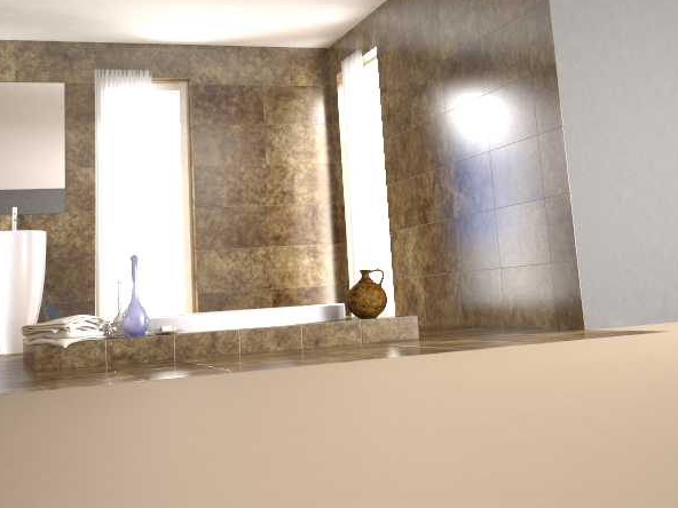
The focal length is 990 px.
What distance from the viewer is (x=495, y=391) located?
8.24ft

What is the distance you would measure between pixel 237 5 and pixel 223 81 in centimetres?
126

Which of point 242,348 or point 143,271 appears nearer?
point 242,348

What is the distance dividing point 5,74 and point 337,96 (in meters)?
2.80

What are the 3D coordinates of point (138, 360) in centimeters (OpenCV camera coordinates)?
(-99, 51, 509)

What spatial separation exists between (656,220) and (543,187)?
635mm

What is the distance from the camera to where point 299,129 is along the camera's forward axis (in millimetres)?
8799

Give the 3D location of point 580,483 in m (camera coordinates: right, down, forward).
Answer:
(0.31, 0.29, 1.32)

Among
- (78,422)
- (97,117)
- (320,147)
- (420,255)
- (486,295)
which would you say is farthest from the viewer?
(320,147)

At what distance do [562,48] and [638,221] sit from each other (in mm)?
1024

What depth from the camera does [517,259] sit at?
584 centimetres

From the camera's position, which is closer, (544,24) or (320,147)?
(544,24)

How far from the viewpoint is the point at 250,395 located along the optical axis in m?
2.90

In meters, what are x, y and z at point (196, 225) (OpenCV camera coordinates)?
(-1.20, -0.25, 8.46)

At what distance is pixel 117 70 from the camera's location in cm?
828

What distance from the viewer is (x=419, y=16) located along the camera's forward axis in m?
6.94

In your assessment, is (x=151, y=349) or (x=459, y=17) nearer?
(x=151, y=349)

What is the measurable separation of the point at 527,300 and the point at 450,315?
105 centimetres

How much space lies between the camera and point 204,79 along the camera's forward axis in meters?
8.55

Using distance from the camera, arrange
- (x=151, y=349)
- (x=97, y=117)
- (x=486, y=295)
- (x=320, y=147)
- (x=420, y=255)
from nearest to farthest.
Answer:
1. (x=151, y=349)
2. (x=486, y=295)
3. (x=420, y=255)
4. (x=97, y=117)
5. (x=320, y=147)

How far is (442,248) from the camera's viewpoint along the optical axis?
6.81 metres

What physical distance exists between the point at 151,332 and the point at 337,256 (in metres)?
3.83

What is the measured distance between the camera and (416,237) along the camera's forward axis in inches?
285
